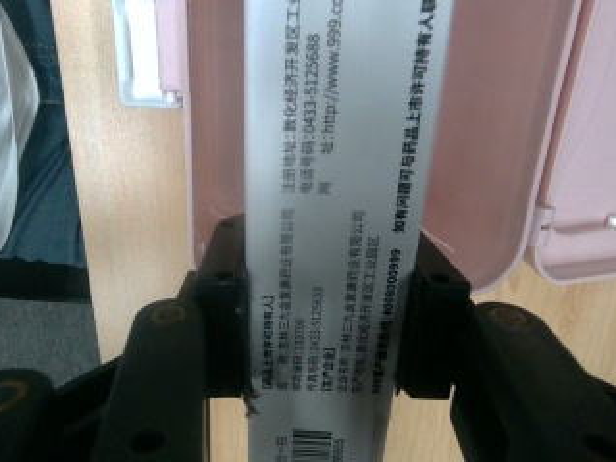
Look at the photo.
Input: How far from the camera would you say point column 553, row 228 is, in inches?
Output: About 9.6 inches.
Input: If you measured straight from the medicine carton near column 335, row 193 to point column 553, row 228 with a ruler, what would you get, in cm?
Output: That's roughly 21.7 centimetres.
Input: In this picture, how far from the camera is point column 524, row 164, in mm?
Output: 206 millimetres or so.
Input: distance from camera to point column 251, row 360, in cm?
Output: Roughly 8.0 centimetres from the viewpoint.
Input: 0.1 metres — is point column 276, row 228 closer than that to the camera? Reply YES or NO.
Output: YES
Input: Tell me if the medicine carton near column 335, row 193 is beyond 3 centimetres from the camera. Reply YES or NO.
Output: YES
